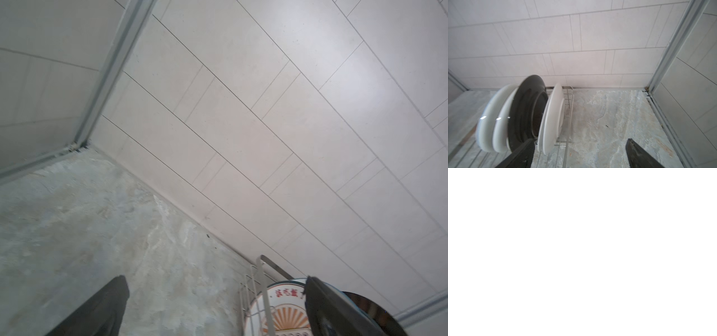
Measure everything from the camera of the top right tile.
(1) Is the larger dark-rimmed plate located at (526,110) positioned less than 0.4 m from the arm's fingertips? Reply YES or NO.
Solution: YES
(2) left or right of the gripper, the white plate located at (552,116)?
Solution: That's left.
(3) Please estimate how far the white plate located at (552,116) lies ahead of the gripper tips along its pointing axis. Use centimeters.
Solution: Approx. 11.1 cm.
